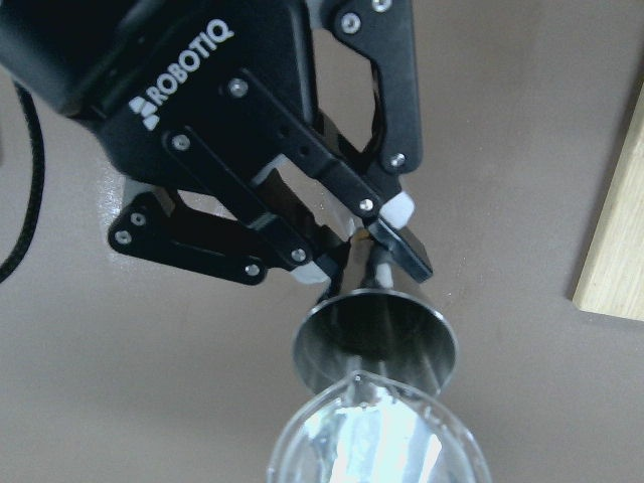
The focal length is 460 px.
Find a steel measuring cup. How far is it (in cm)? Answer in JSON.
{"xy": [374, 327], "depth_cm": 15.2}
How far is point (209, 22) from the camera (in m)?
0.135
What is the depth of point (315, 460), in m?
0.113
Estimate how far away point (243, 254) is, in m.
0.178
